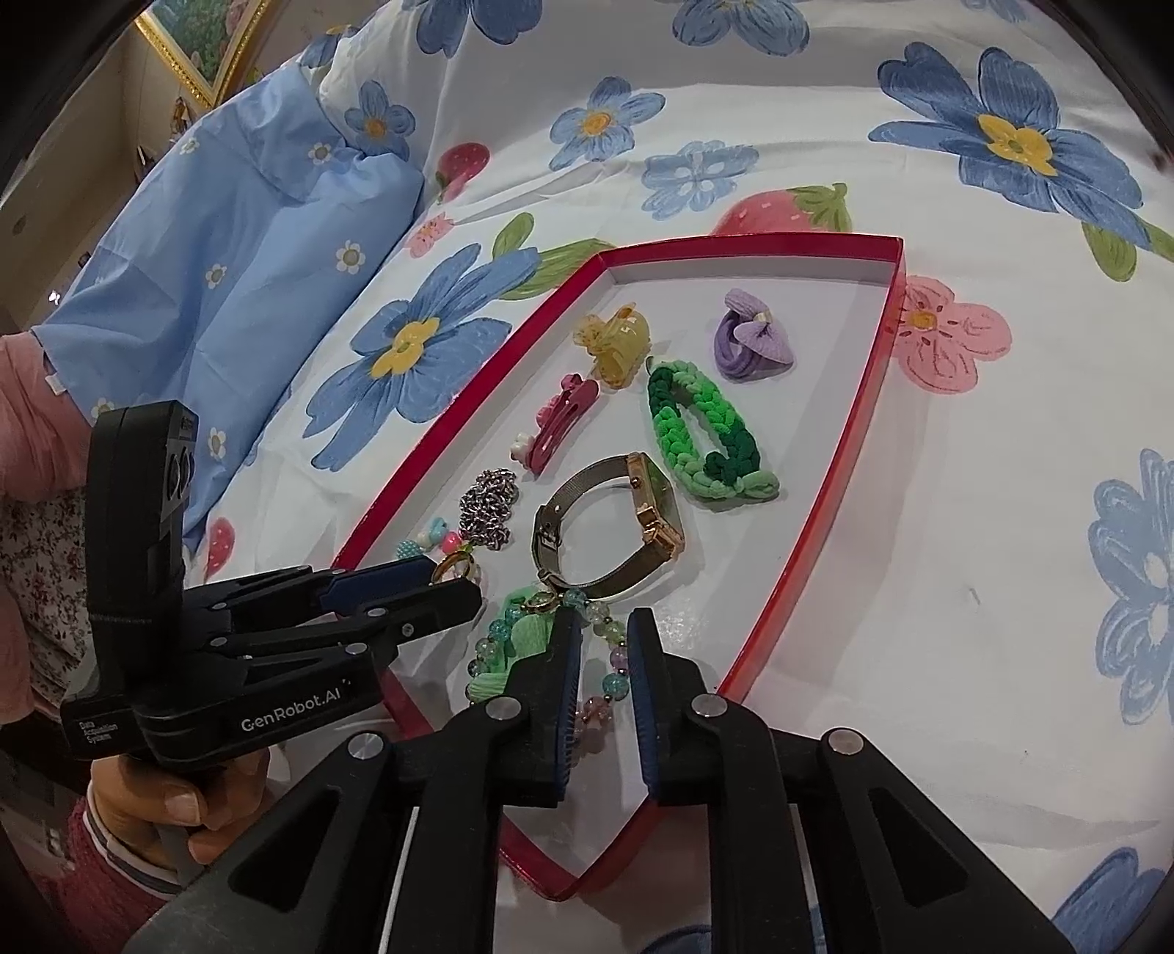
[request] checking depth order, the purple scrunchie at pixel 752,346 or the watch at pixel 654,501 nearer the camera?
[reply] The watch, by the look of it.
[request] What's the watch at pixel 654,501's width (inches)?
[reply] 2.4 inches
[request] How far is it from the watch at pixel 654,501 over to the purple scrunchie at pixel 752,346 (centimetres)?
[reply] About 8.8 centimetres, straight-line.
